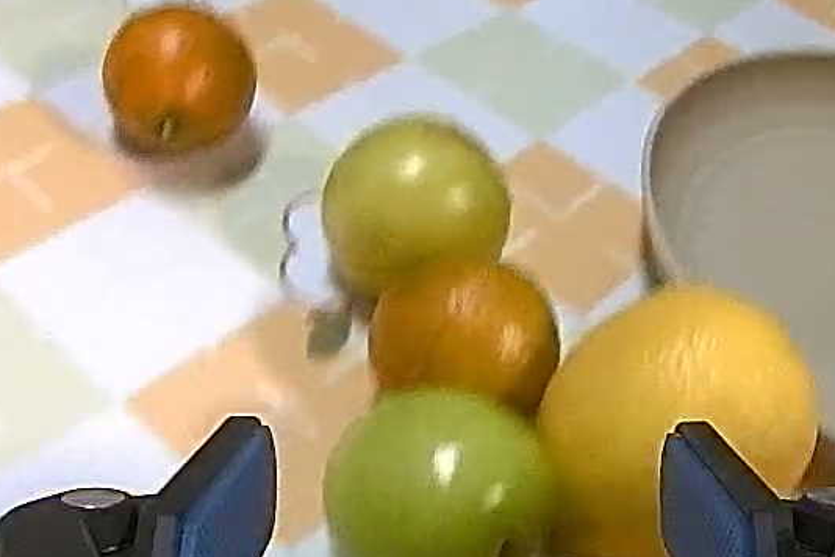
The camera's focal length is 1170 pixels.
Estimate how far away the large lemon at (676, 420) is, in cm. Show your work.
Physical span ≈ 5.9 cm
Opposite edges: (558, 499), (793, 343)
Apparent span = √((793 - 558)² + (499 - 343)²) = 282 px
Distance = focal length · physical span / apparent span = 1170 · 5.9 / 282 = 24.5 cm
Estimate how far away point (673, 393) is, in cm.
22.9
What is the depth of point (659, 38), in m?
0.434
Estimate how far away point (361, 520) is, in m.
0.216
